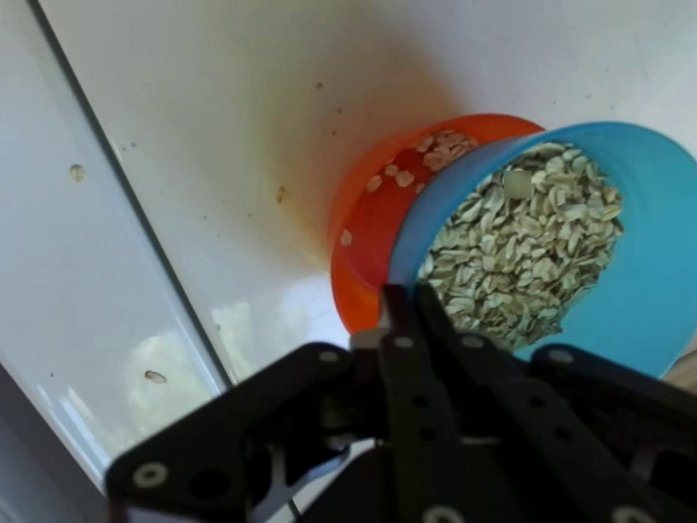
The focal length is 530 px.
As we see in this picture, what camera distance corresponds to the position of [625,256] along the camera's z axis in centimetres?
23.2

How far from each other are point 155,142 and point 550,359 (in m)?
0.171

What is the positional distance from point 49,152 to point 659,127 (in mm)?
306

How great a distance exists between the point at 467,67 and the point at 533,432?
0.197 m

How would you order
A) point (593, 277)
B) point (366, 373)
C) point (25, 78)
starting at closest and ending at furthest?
1. point (366, 373)
2. point (25, 78)
3. point (593, 277)

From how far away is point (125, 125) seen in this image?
209 millimetres

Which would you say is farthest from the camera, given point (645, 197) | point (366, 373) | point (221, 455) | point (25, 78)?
point (645, 197)

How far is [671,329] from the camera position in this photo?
21.7cm

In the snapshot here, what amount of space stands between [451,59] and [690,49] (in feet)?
0.456

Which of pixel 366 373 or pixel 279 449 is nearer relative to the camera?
pixel 279 449

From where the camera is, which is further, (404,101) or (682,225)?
(404,101)

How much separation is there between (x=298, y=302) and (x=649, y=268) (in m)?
0.155

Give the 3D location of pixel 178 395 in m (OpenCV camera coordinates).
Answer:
(-0.088, 0.069, 0.269)

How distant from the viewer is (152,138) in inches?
8.44

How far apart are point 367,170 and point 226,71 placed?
0.236 ft

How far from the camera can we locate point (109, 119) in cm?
20.6

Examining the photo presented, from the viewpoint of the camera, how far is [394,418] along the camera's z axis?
93mm

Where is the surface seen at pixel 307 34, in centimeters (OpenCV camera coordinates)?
(-1.7, -9.4, 21.9)

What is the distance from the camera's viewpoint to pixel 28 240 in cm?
21.3

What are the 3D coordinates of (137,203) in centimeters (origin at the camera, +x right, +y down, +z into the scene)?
(-9.2, -2.5, 22.5)

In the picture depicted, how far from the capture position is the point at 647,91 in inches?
11.50

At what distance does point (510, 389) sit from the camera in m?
0.104

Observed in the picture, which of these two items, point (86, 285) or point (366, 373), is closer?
point (366, 373)
